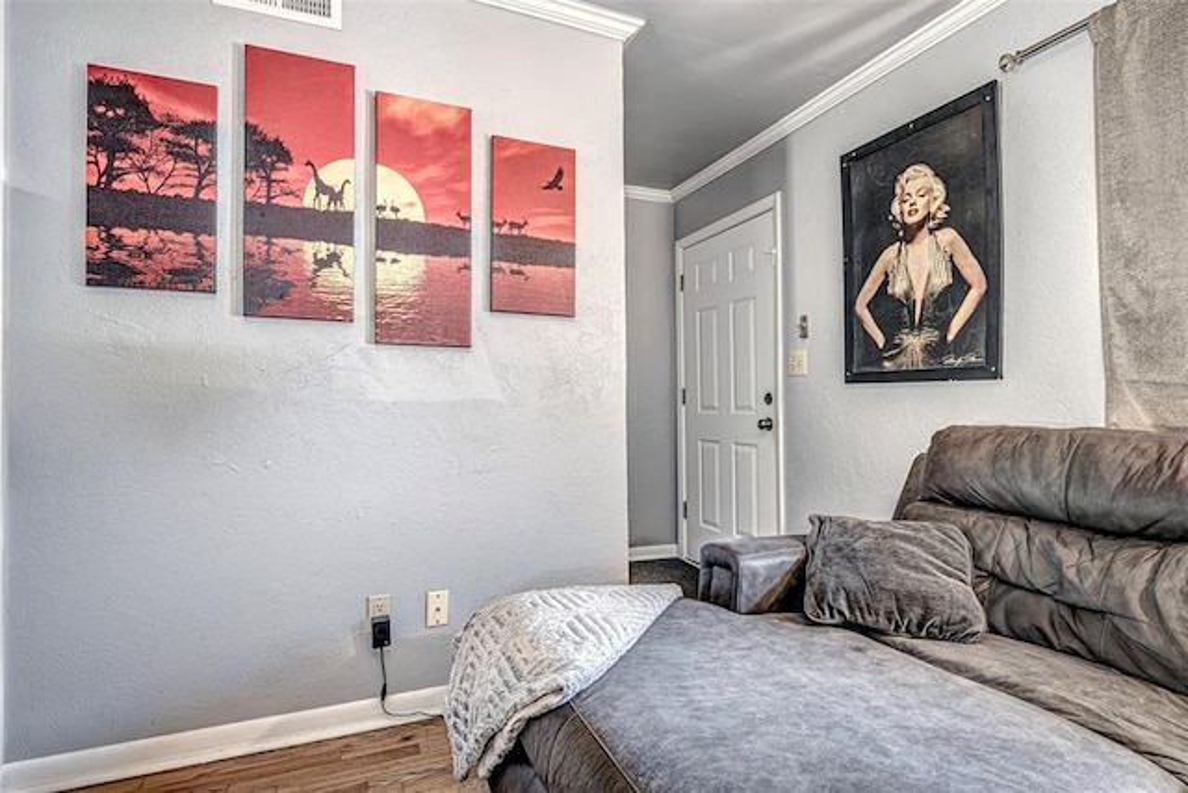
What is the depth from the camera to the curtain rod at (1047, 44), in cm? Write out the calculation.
Edge pixels: (998, 67), (1088, 22)
Actual size across the line of sight ≈ 31.7 cm
Apparent size = √((1088 - 998)² + (67 - 22)²) = 101 px
Focal length ≈ 610 px
Depth = focal length × actual size / apparent size = 610 × 31.7 / 101 = 191.5 cm
